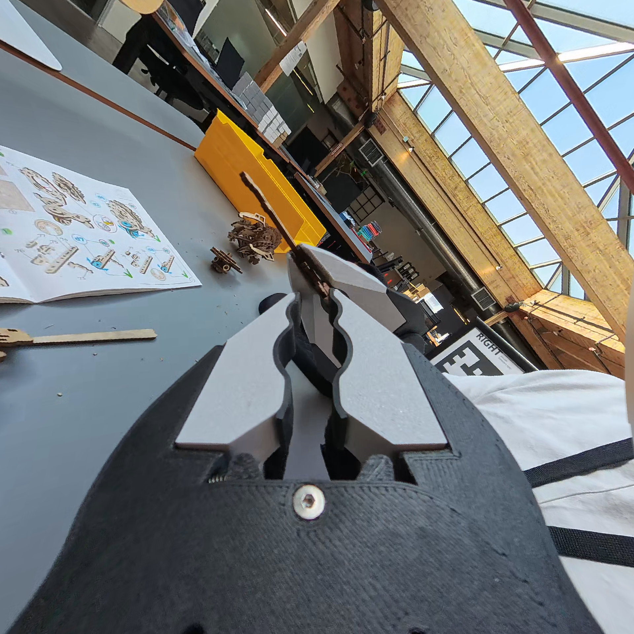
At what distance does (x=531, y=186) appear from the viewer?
3.57m

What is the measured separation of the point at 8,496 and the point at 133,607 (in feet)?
0.43

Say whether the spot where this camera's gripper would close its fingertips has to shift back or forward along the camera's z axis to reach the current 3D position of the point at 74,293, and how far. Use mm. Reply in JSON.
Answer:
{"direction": "forward", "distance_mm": 28}

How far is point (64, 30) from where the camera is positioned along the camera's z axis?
7.828 feet

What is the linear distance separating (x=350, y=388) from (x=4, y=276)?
21.2 cm

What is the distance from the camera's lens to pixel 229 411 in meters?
0.07

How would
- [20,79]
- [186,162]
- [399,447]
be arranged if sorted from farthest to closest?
1. [186,162]
2. [20,79]
3. [399,447]

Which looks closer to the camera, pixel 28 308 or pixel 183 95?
pixel 28 308

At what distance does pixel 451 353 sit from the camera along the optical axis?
87.4cm

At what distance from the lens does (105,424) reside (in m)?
0.15

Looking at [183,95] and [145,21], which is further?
[183,95]

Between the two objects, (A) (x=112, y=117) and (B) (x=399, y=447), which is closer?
(B) (x=399, y=447)

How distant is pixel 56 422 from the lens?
0.14 meters

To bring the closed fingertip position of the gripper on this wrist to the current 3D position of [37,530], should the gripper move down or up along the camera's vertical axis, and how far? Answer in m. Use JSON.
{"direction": "down", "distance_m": 0.105}

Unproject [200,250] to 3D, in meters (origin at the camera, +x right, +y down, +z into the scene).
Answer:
(-0.156, -0.089, 0.356)

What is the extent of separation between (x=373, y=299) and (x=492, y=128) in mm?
4791

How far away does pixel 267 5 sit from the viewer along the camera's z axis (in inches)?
182.88

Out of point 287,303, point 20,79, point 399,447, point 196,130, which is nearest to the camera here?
point 399,447

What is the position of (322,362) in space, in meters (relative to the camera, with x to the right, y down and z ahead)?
(0.004, 0.032, 0.185)

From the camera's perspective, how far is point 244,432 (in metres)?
0.07

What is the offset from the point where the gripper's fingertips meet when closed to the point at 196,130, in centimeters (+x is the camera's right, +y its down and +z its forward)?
(-32.0, -48.3, 55.8)

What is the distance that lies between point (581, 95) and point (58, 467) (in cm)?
516.5

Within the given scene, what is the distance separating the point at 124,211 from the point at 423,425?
0.34 meters

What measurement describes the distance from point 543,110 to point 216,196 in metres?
6.18

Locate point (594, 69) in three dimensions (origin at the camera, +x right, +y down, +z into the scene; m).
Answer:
(4.059, -3.624, 3.895)

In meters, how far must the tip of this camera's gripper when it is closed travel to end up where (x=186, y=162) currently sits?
0.52

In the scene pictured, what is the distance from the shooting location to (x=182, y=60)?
1864 mm
